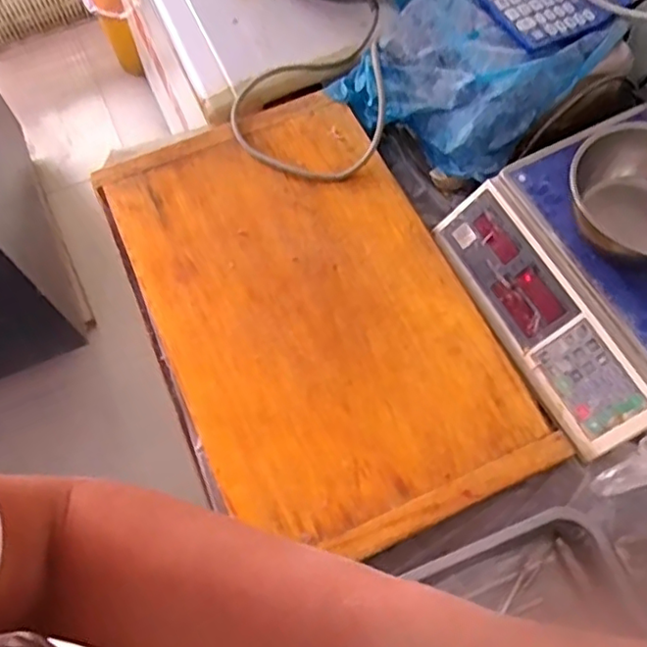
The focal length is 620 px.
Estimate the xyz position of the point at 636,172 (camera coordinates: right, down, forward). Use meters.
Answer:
(0.340, -0.165, 0.680)

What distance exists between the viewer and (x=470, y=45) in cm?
77.5

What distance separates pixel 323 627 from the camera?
296mm

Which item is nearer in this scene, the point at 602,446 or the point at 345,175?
the point at 602,446

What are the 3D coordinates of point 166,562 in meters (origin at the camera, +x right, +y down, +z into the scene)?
(-0.079, 0.119, 0.311)

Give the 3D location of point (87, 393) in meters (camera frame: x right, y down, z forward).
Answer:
(-0.645, 0.192, 1.698)

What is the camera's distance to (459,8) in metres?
0.80

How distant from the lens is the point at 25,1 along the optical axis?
1865mm

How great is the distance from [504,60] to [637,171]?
0.21 m

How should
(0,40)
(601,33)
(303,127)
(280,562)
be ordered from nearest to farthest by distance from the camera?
(280,562) < (601,33) < (303,127) < (0,40)

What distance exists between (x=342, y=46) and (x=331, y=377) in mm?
539

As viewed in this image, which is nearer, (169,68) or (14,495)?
(14,495)

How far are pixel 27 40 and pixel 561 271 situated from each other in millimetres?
1972

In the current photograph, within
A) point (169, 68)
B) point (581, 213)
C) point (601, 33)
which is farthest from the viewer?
point (169, 68)

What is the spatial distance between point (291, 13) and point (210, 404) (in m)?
0.66

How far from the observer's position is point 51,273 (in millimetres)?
1561

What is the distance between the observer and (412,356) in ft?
2.38

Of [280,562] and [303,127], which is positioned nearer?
[280,562]

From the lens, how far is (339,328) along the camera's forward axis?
0.74 m

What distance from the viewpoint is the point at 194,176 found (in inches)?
32.51

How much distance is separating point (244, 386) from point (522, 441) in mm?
313

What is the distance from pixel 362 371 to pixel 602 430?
267 millimetres

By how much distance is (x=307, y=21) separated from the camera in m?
0.99
